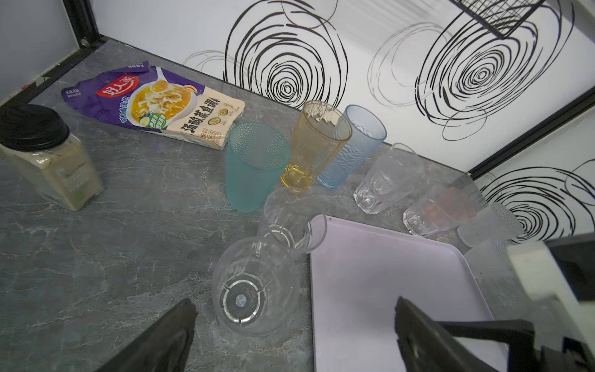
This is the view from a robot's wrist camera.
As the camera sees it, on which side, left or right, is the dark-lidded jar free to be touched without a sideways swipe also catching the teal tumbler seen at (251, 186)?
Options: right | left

left

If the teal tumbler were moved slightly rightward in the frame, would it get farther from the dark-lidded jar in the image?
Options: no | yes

yes

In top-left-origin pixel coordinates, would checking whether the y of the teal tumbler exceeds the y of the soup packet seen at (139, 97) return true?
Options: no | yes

yes

